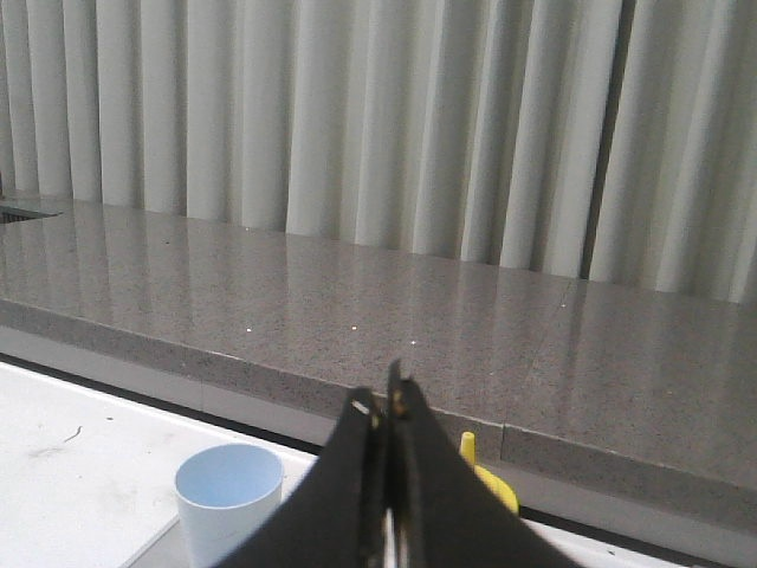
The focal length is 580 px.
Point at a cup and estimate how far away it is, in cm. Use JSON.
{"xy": [227, 484], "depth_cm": 43.7}
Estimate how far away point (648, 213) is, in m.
1.058
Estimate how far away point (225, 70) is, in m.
1.344
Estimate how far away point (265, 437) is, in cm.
68.2
